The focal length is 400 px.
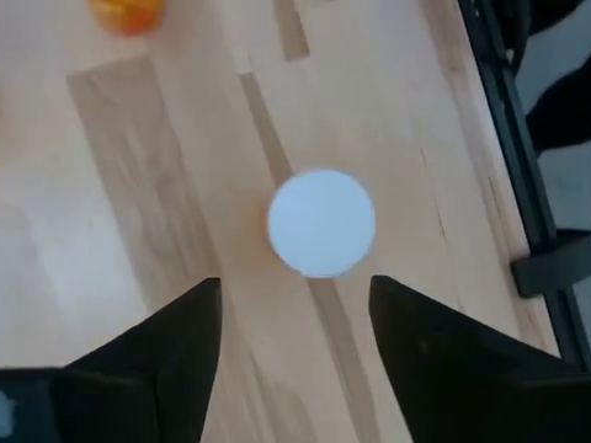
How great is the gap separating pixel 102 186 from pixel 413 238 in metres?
0.182

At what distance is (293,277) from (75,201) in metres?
0.128

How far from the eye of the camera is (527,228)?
0.263 m

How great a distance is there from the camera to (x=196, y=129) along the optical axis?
0.219 meters

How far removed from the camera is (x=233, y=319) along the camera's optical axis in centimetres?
22.5

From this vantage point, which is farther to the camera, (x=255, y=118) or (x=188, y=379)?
(x=255, y=118)

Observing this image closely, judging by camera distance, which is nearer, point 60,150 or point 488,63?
point 60,150

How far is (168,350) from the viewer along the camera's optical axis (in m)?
0.065

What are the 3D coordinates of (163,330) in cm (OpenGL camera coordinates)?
(-2.5, -2.0, -7.2)

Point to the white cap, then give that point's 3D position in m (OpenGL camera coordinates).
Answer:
(321, 222), at (0.011, 0.000, -0.168)

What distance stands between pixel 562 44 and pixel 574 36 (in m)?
0.010

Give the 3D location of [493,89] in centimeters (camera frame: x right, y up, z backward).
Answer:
(12.2, 8.2, -25.7)

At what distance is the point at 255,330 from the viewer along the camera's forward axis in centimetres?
22.8

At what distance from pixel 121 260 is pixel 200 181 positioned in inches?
2.41

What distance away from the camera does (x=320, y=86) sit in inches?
9.21

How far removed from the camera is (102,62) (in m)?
0.208

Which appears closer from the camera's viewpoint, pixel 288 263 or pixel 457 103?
pixel 288 263

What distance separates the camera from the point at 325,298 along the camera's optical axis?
0.236 m
